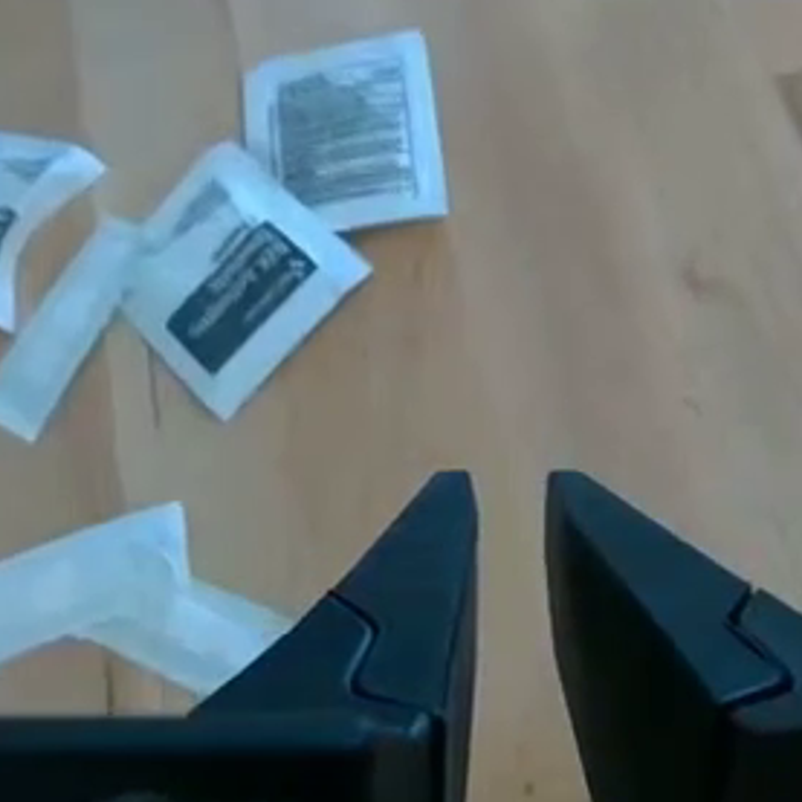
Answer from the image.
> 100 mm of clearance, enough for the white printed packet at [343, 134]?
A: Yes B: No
A
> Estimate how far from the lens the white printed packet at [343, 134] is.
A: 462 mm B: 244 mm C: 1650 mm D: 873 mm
B
